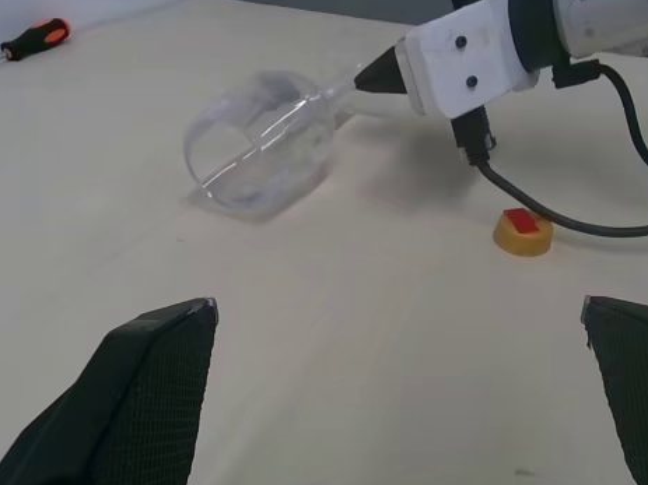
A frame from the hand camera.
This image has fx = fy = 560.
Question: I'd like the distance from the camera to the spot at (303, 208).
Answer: roughly 35.7 centimeters

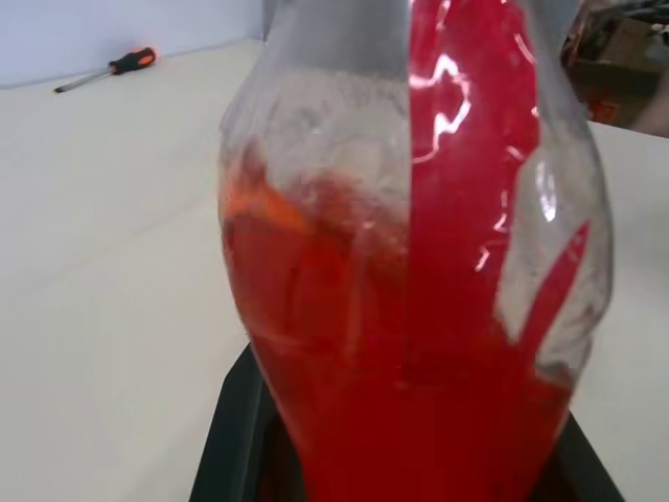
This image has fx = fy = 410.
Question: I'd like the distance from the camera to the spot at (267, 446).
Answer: roughly 6.2 centimeters

